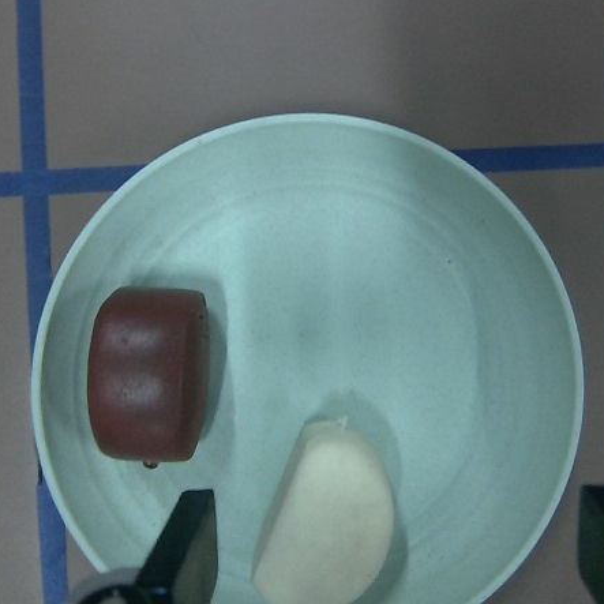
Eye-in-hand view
Distance from the claw tips to the pale green plate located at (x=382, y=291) is estimated at 10.5 cm.
